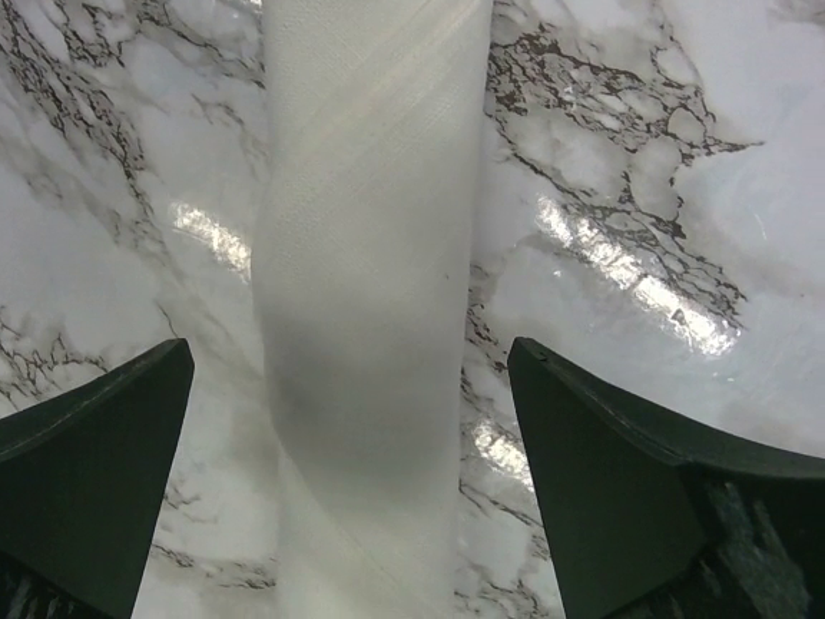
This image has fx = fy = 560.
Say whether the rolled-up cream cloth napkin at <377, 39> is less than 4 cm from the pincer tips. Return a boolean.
False
